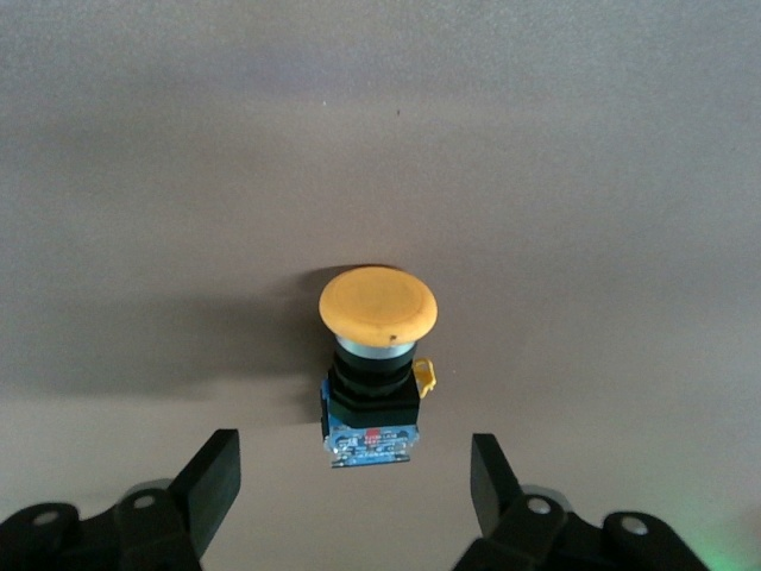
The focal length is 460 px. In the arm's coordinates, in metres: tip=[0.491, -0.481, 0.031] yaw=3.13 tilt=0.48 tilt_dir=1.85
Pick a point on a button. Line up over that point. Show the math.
Button: at (377, 312)
Spot straight below the gripper: (352, 439)
Offset right in the picture ≈ 0.011 m
Offset up in the picture ≈ 0.055 m
Picture right, in the arm's axes = (cos(yaw), sin(yaw)) = (cos(3.13), sin(3.13)) = (-1.000, 0.012)
Picture up, in the arm's axes = (-sin(yaw), cos(yaw)) = (-0.012, -1.000)
Move = offset right × picture right + offset up × picture up = 0.011 × (-1.000, 0.012) + 0.055 × (-0.012, -1.000) = (-0.012, -0.055) m
Target = tip + move = (0.491, -0.481) + (-0.012, -0.055) = (0.479, -0.536) m
Distance to move = √((-0.012)² + (-0.055)²) = 0.056 m
Lined up before moving (within 0.02 m)? 0.056 ≥ 0.02, so no
